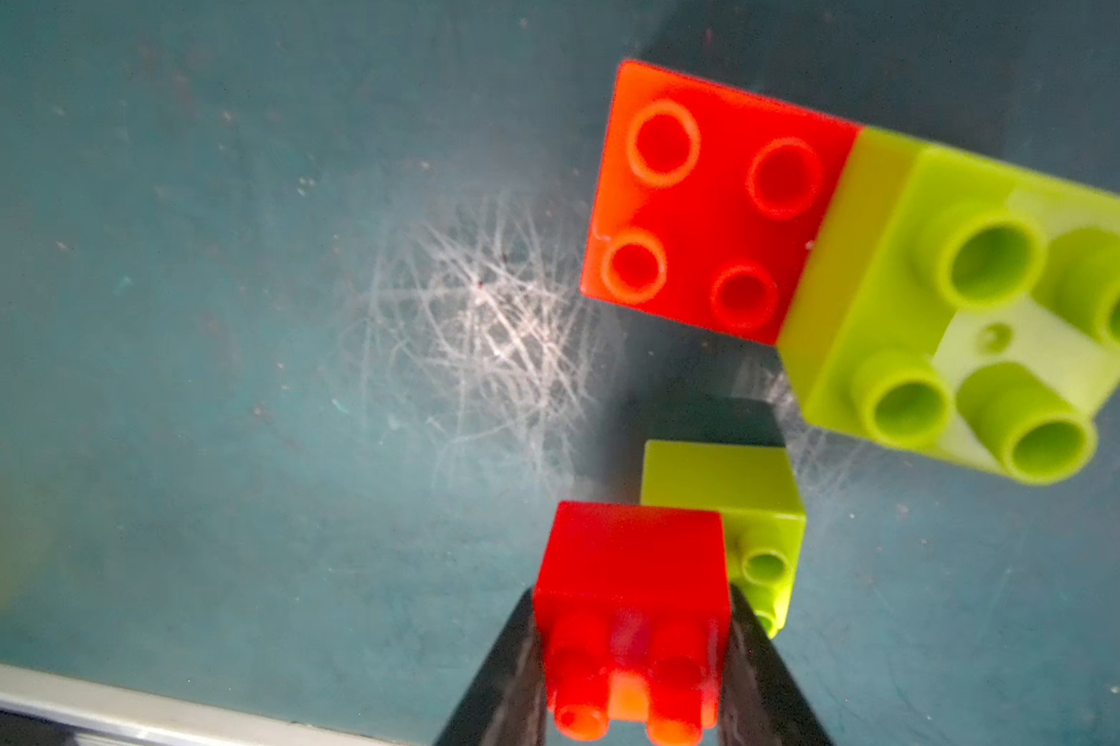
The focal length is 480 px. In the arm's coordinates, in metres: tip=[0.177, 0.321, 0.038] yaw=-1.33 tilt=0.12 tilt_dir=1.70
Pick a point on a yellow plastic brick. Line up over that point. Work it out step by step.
Yellow plastic brick: pixel (992, 283)
Where the gripper would land: (618, 619)
Error right in the picture ~ 0.041 m
Error up in the picture ~ 0.070 m
Picture right, in the arm's axes = (cos(yaw), sin(yaw)) = (cos(-1.33), sin(-1.33)) = (0.238, -0.971)
Picture up, in the arm's axes = (-sin(yaw), cos(yaw)) = (0.971, 0.238)
Move = error right * picture right + error up * picture up = 0.041 * (0.238, -0.971) + 0.070 * (0.971, 0.238) = (0.078, -0.023) m
Target = tip + move = (0.177, 0.321) + (0.078, -0.023) = (0.255, 0.298) m
Distance to move = sqrt(0.078**2 + (-0.023)**2) = 0.081 m
Already lined up (within 0.02 m)? 0.081 >= 0.02, so no
